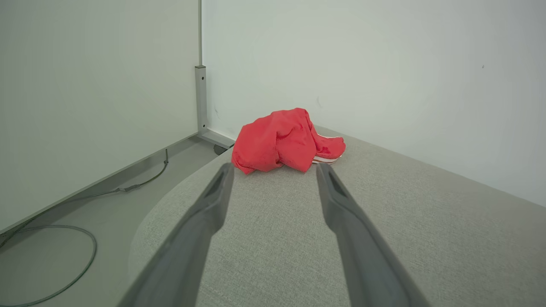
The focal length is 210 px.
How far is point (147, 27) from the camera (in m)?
0.601
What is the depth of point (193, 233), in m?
0.068
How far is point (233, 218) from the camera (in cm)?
29.0
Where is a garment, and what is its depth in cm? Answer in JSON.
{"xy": [283, 140], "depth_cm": 36.2}
